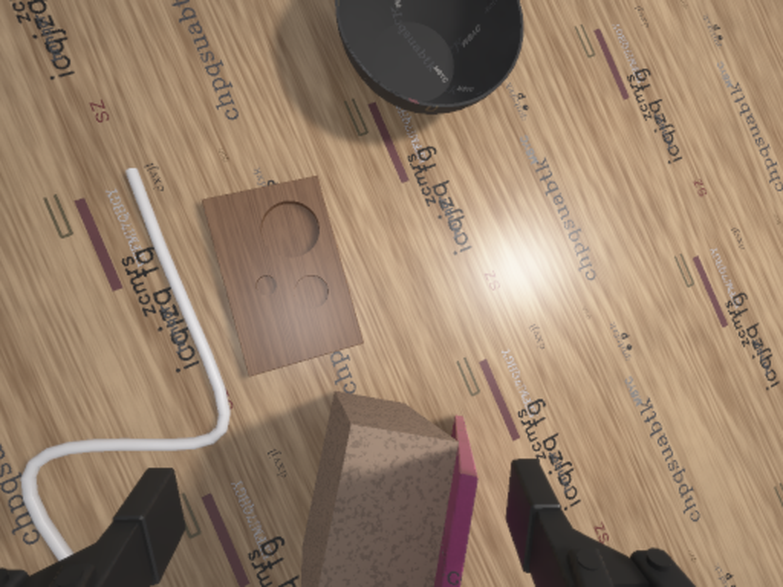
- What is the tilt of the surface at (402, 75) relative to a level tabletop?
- About 0°
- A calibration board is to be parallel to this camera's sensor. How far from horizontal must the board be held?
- About 12°
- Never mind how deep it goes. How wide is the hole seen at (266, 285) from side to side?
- About 0.01m
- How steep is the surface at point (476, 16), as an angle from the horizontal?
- About 58°
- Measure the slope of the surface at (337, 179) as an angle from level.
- About 0°
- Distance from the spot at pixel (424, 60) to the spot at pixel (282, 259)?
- About 0.16m
